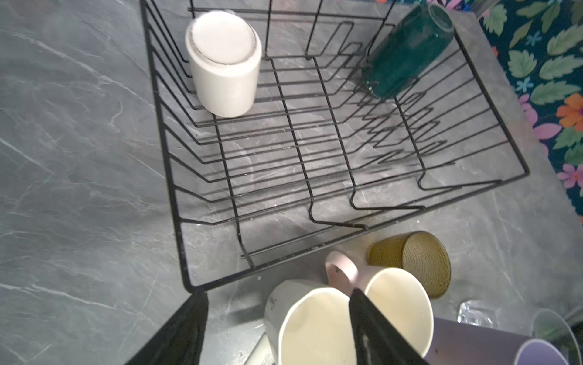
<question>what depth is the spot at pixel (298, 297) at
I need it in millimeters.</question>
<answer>177 millimeters</answer>
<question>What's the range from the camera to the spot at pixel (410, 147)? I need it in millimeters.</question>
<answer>389 millimeters</answer>
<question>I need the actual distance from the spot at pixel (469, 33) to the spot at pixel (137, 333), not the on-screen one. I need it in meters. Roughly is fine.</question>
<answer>0.94 meters</answer>
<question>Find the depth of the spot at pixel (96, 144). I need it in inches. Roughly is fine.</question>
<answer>10 inches</answer>
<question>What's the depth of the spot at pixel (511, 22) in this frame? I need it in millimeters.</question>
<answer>570 millimeters</answer>
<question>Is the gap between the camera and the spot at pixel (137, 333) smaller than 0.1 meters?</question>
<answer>no</answer>
